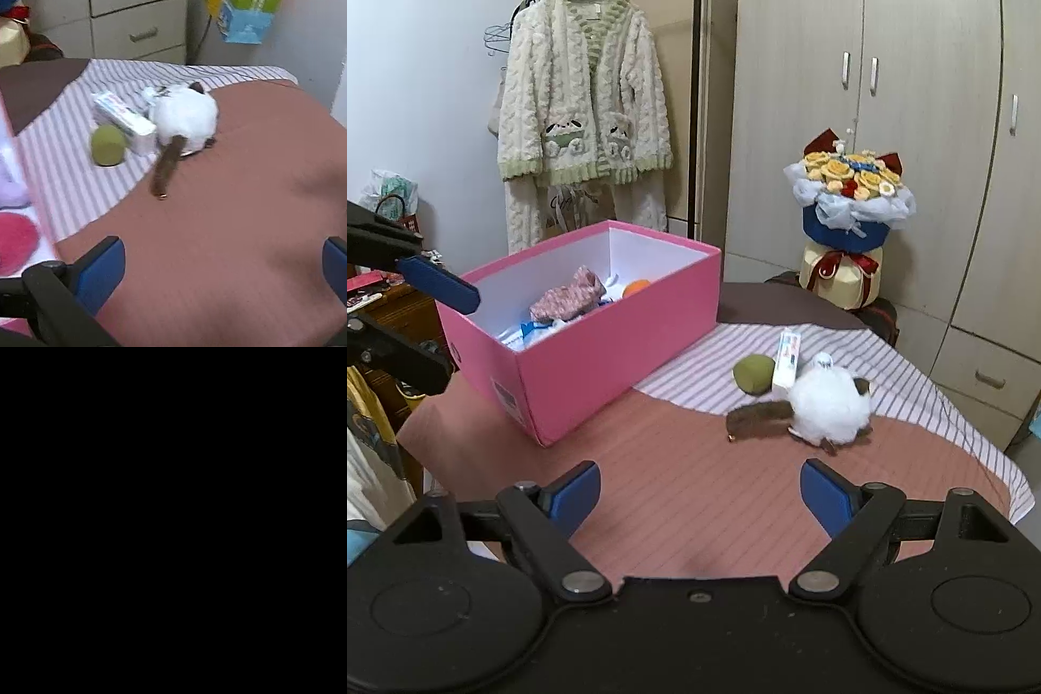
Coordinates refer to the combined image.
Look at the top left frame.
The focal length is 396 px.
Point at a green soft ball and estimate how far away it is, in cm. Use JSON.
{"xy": [108, 145], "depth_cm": 41.2}
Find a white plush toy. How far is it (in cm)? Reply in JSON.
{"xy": [186, 118], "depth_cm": 42.2}
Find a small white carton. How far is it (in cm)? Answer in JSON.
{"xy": [123, 113], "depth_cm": 42.9}
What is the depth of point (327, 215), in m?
0.408
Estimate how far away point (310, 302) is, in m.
0.327
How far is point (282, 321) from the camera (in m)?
0.311
